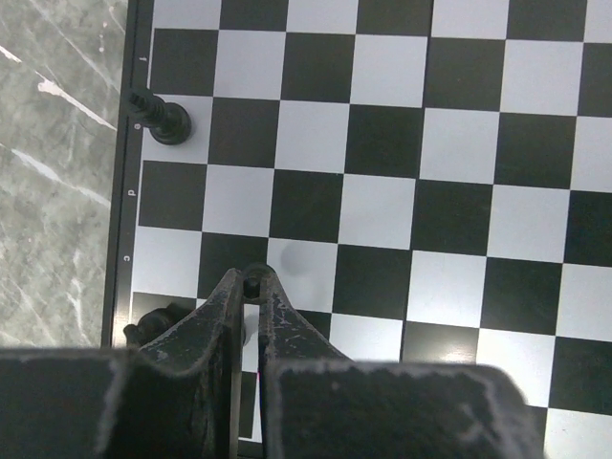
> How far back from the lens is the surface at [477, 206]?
roughly 0.187 m
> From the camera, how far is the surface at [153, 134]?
roughly 0.184 m
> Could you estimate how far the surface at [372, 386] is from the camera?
roughly 0.033 m
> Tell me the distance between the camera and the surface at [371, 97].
roughly 0.188 m
